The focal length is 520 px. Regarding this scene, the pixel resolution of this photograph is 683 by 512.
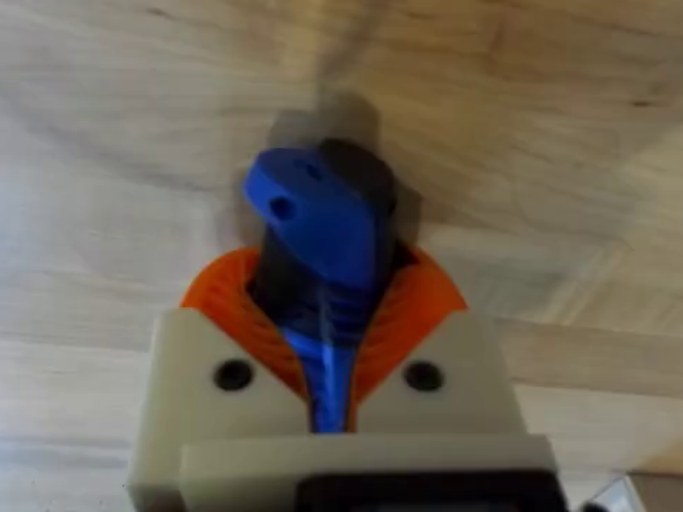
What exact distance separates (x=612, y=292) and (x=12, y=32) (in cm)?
24.7

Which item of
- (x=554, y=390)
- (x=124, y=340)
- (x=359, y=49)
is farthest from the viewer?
(x=554, y=390)

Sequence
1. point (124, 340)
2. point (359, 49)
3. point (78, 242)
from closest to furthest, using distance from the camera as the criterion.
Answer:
1. point (359, 49)
2. point (78, 242)
3. point (124, 340)

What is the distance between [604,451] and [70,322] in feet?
0.983

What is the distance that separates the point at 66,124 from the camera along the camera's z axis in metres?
0.168

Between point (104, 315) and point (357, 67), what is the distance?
0.483 ft

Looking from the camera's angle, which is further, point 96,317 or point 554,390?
point 554,390

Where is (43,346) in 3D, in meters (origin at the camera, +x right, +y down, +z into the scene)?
(-0.133, 0.040, 0.228)

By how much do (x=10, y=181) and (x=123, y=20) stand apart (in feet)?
0.240

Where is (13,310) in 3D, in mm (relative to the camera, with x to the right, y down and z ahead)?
(-138, 23, 214)

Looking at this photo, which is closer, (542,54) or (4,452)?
(542,54)

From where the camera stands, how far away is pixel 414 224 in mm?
202

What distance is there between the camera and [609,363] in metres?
0.264

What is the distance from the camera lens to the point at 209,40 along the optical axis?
0.156 metres

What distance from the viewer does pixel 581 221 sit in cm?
20.8

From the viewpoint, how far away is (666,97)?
17.9 centimetres

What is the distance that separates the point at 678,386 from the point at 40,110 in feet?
1.042

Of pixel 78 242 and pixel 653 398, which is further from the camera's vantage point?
pixel 653 398

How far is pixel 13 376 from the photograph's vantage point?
0.239m

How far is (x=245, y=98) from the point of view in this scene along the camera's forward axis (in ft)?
0.550

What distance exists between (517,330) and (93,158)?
192mm

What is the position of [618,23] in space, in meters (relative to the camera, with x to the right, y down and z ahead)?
(0.085, -0.072, 0.162)

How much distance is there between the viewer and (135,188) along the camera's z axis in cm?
18.4
